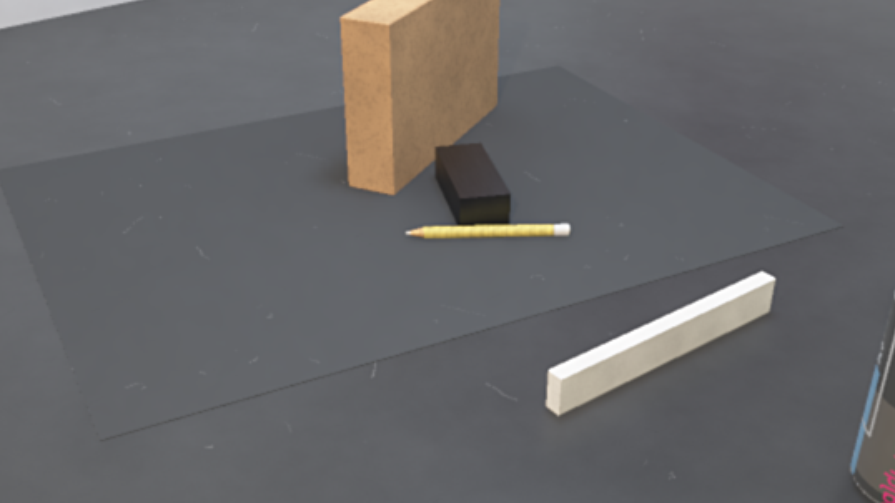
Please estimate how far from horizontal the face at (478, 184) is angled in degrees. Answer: about 0 deg
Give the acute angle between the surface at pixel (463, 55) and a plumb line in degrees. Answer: about 0 deg
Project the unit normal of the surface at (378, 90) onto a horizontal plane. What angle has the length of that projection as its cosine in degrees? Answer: about 0 deg
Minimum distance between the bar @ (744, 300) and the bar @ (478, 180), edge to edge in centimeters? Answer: about 15.5 centimeters
